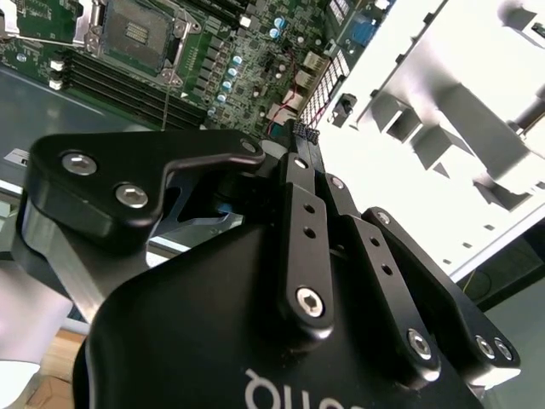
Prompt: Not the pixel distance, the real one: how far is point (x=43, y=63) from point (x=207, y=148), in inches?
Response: 12.9

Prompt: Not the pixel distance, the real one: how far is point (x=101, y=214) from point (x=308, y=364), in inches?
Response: 2.0

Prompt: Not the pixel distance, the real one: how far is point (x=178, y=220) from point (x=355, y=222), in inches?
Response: 2.2

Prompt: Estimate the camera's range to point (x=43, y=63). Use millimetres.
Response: 329

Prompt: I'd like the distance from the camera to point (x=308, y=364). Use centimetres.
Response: 6.6

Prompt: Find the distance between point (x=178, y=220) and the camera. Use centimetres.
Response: 10.4

